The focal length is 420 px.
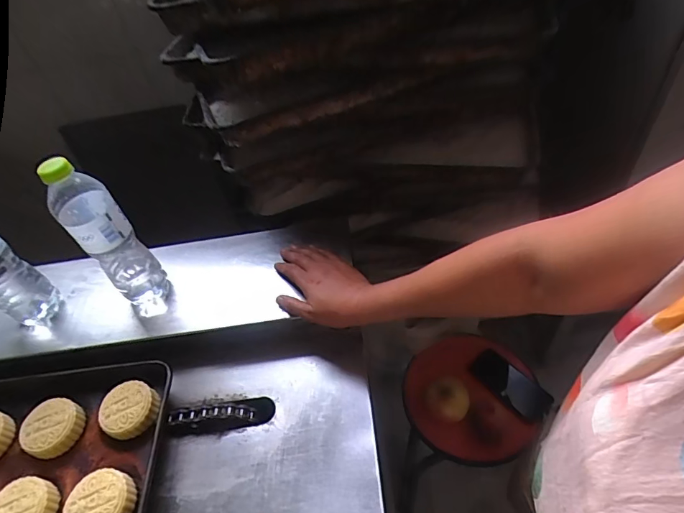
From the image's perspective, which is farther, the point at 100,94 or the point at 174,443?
the point at 100,94

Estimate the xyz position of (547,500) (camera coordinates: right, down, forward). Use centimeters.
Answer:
(16.7, 19.9, 34.6)

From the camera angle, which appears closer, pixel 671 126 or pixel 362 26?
pixel 362 26

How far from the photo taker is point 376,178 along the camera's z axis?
0.743 m

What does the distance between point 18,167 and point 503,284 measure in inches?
54.04

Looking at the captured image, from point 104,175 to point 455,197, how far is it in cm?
98.3

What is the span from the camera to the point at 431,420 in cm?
87.5

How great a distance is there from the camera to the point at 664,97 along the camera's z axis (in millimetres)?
718

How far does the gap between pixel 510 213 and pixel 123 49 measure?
3.219 ft

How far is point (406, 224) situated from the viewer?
2.744ft

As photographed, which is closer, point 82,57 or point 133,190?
point 82,57

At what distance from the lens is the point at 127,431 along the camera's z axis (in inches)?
19.98

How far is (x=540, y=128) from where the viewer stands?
81.2cm

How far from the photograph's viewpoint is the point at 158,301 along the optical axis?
2.010 feet

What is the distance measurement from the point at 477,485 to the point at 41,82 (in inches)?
58.58

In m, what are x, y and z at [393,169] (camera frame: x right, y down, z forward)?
(0.087, -0.146, 0.716)

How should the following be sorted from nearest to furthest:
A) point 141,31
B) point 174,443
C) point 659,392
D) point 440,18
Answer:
1. point 659,392
2. point 174,443
3. point 440,18
4. point 141,31

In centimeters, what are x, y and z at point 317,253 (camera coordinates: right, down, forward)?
(-3.4, -0.5, 60.0)

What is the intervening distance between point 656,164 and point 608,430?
2.595 ft

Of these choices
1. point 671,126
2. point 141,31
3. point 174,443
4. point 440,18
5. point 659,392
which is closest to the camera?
point 659,392

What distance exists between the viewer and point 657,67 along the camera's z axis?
79.6 cm

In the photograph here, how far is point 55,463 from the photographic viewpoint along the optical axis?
20.28 inches

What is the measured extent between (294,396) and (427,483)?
2.538 ft
